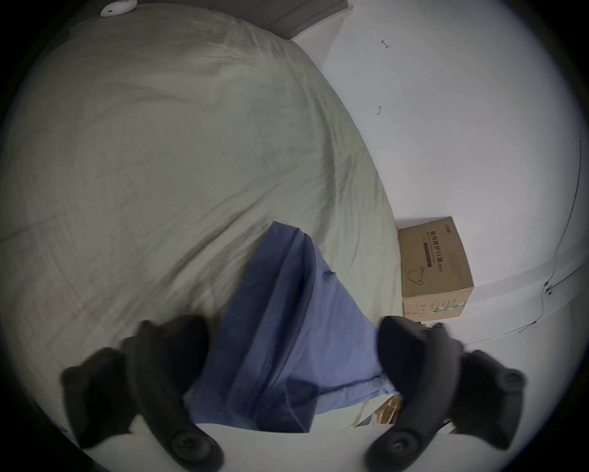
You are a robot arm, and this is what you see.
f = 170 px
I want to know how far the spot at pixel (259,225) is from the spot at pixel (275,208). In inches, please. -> 1.2 in.
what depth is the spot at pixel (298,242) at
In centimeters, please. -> 13.1 cm.
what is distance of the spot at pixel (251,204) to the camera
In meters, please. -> 0.133 m.
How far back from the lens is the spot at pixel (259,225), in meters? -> 0.132 m.
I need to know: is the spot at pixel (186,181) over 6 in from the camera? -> No.
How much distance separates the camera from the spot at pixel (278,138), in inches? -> 7.1 in.
